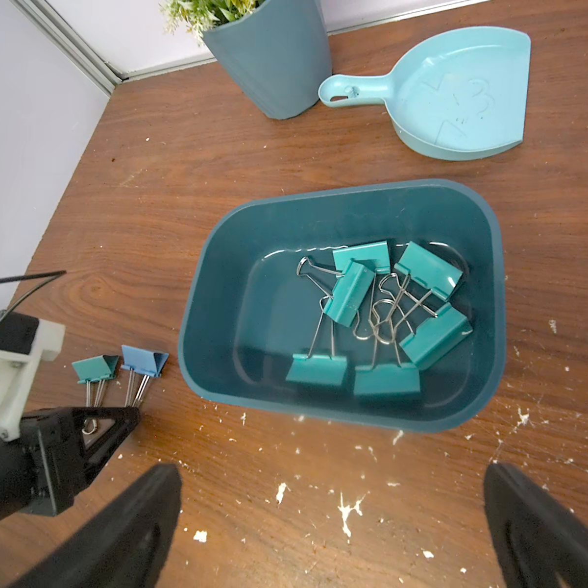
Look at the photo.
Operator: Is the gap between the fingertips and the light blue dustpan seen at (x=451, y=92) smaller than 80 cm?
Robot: Yep.
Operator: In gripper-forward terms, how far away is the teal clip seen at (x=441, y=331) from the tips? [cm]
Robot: 16 cm.
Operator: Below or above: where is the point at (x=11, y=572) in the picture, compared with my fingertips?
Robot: Below.
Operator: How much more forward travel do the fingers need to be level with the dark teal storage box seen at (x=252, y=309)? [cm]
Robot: 24 cm.
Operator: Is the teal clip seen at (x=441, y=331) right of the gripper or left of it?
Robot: Right.
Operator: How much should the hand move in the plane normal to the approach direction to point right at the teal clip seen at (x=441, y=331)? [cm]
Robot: Right by 10 cm and down by 5 cm.
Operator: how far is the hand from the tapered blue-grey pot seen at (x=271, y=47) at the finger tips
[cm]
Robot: 37 cm.
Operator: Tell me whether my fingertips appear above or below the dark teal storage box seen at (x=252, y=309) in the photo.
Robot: Below.
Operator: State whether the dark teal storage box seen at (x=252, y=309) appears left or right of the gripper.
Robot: Left.
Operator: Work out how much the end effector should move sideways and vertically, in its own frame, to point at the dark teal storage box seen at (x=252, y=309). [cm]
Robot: Left by 6 cm and down by 8 cm.
